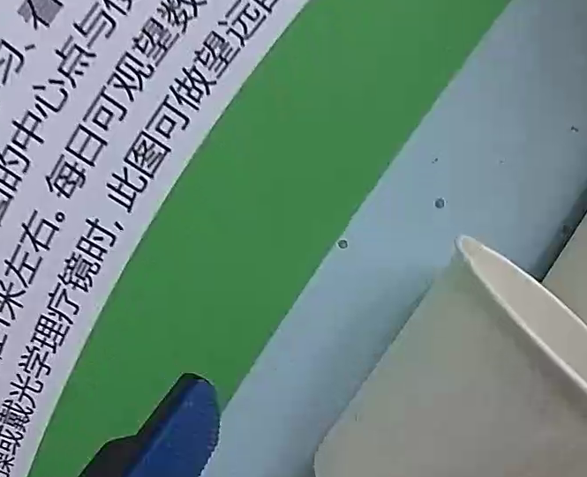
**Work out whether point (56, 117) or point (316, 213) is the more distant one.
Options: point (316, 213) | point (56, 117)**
point (316, 213)

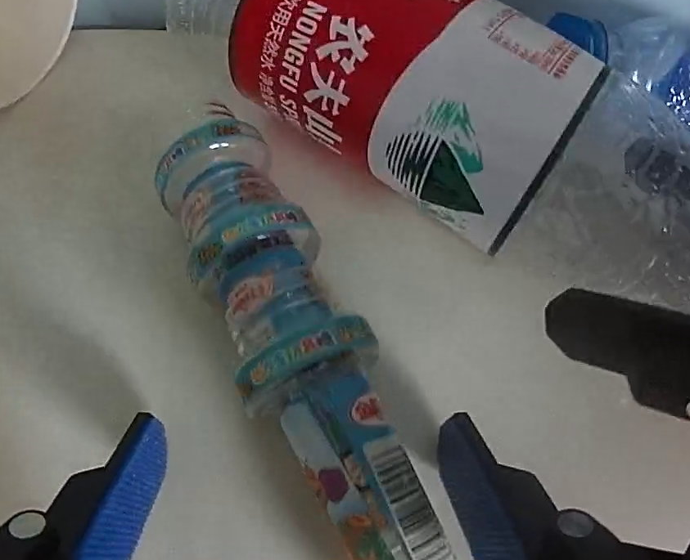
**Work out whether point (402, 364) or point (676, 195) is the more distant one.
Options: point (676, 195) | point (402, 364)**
point (402, 364)

